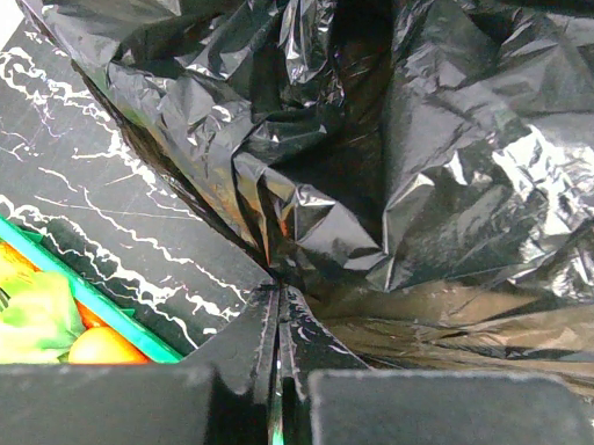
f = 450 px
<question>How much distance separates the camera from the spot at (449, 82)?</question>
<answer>Its depth is about 3.5 in.</answer>
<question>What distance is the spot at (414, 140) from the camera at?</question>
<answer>3.4 in from the camera.</answer>
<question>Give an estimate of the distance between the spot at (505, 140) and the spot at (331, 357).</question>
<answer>Looks like 1.8 in.</answer>
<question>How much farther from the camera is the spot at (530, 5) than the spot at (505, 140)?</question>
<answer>Just about 1.6 in.</answer>
